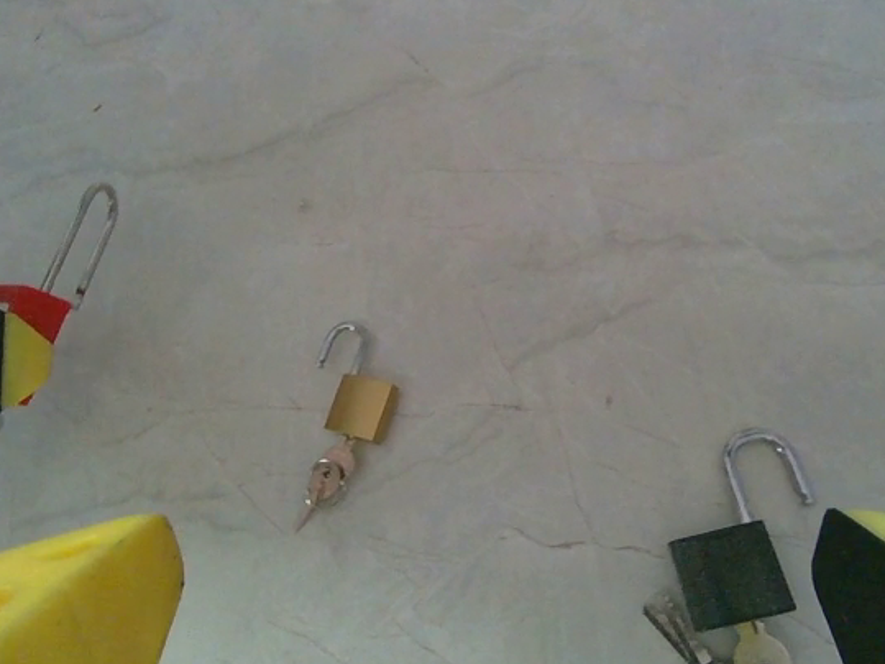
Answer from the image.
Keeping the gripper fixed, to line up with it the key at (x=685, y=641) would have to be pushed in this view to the left.
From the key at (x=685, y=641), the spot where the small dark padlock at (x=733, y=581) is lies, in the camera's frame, 1.4 cm right, 2.2 cm up and 0.5 cm back.
